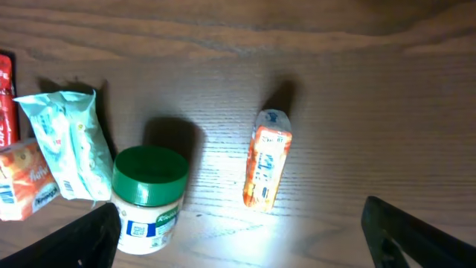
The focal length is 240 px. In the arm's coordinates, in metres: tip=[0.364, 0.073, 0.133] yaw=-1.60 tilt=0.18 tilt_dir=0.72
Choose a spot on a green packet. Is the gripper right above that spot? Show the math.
Green packet: at (60, 112)
Going straight down, the gripper lands at: (251, 141)
Gap right in the image ≈ -0.187 m
Gap up in the image ≈ 0.013 m
Image right, in the arm's axes = (cos(yaw), sin(yaw)) = (cos(-1.60), sin(-1.60)) = (-0.029, -1.000)
Image up, in the arm's axes = (-sin(yaw), cos(yaw)) = (1.000, -0.029)
Move = gap right × image right + gap up × image up = -0.187 × (-0.029, -1.000) + 0.013 × (1.000, -0.029) = (0.018, 0.187) m
Target = tip + move = (0.364, 0.073) + (0.018, 0.187) = (0.382, 0.260) m
Length of the move = √(0.018² + 0.187²) = 0.188 m
Lined up (within 0.02 m)? 0.188 ≥ 0.02, so no
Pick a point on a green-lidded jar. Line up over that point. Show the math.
Green-lidded jar: at (151, 168)
Going straight down, the gripper lands at: (251, 141)
Gap right in the image ≈ -0.088 m
Gap up in the image ≈ -0.032 m
Image right, in the arm's axes = (cos(yaw), sin(yaw)) = (cos(-1.60), sin(-1.60)) = (-0.029, -1.000)
Image up, in the arm's axes = (-sin(yaw), cos(yaw)) = (1.000, -0.029)
Move = gap right × image right + gap up × image up = -0.088 × (-0.029, -1.000) + (-0.032) × (1.000, -0.029) = (-0.029, 0.089) m
Target = tip + move = (0.364, 0.073) + (-0.029, 0.089) = (0.335, 0.162) m
Length of the move = √((-0.029)² + 0.089²) = 0.094 m
Lined up before the move (within 0.02 m)? 0.094 ≥ 0.02, so no
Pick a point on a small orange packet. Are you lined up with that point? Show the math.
Small orange packet: at (28, 186)
Going straight down, the gripper lands at: (251, 141)
Gap right in the image ≈ -0.227 m
Gap up in the image ≈ -0.063 m
Image right, in the arm's axes = (cos(yaw), sin(yaw)) = (cos(-1.60), sin(-1.60)) = (-0.029, -1.000)
Image up, in the arm's axes = (-sin(yaw), cos(yaw)) = (1.000, -0.029)
Move = gap right × image right + gap up × image up = -0.227 × (-0.029, -1.000) + (-0.063) × (1.000, -0.029) = (-0.056, 0.229) m
Target = tip + move = (0.364, 0.073) + (-0.056, 0.229) = (0.308, 0.302) m
Length of the move = √((-0.056)² + 0.229²) = 0.236 m
Lined up (within 0.02 m)? 0.236 ≥ 0.02, so no
